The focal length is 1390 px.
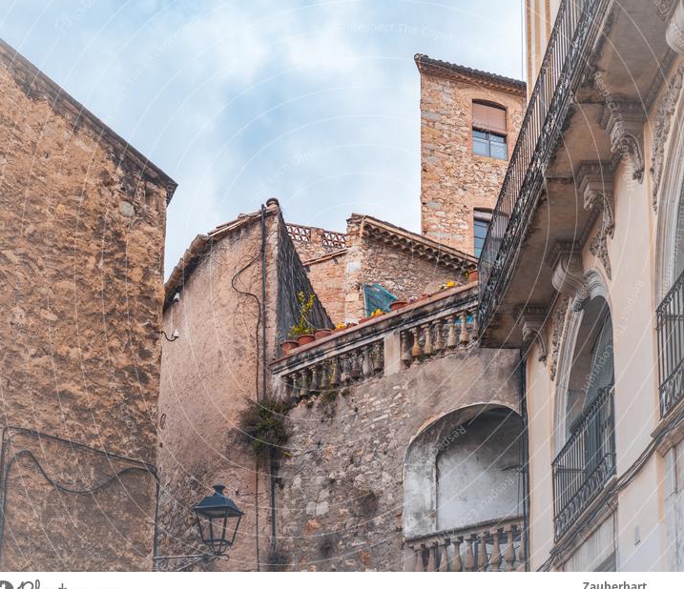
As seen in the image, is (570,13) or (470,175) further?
(470,175)

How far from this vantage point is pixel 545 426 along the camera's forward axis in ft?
45.8

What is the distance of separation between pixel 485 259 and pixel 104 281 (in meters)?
4.46

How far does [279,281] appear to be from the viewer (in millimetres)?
21445

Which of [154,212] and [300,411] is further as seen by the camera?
[300,411]

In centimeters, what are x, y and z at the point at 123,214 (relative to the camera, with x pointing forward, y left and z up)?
(1333, 209, 76)

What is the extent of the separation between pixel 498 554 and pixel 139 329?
4.88m

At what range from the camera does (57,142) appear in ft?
42.5

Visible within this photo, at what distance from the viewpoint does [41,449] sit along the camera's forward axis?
38.3 feet

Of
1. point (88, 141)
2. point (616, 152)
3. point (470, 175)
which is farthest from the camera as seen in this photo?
point (470, 175)

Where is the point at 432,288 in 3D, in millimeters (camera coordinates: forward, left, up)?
(27769, -1812, 124)

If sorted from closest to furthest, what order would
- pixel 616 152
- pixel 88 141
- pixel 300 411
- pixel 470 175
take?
pixel 616 152 < pixel 88 141 < pixel 300 411 < pixel 470 175

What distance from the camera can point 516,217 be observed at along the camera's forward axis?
13322 millimetres

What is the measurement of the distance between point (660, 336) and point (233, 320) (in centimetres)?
1229

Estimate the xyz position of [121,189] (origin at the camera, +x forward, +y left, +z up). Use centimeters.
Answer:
(1341, 212, 102)

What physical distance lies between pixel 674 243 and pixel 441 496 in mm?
8335

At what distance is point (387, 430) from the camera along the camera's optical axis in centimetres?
1828

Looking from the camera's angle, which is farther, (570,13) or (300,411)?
(300,411)

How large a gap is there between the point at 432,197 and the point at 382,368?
15223mm

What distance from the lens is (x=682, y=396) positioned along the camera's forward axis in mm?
9158

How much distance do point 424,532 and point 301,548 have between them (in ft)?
6.52

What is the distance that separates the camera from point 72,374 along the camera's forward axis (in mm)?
12254

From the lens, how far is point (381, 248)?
1101 inches
